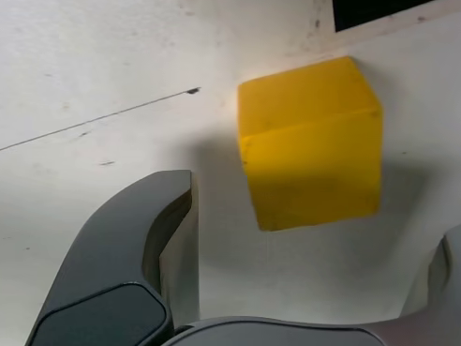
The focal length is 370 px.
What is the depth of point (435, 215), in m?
0.169
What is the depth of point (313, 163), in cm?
11.0
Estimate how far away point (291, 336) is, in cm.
6.0
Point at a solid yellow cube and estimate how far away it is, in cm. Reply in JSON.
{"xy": [309, 121], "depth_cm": 10.3}
